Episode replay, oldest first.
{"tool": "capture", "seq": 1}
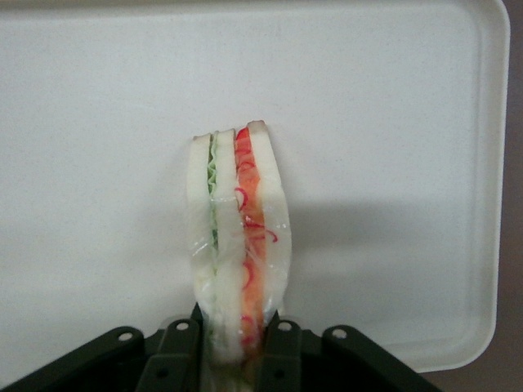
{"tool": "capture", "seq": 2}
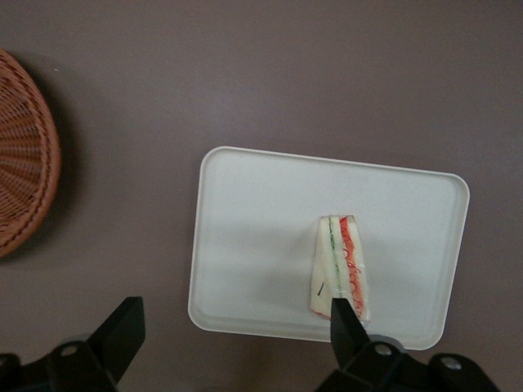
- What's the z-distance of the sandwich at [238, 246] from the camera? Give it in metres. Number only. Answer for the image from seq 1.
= 0.135
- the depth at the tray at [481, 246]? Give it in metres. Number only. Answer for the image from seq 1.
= 0.228
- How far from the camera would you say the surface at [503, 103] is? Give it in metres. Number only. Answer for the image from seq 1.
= 0.214
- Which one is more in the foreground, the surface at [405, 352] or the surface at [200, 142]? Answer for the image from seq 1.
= surface at [200, 142]
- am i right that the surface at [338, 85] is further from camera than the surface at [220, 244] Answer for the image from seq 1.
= yes
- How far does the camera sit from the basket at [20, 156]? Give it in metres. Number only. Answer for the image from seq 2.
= 0.417
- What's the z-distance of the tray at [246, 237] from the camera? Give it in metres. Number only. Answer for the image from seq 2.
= 0.449
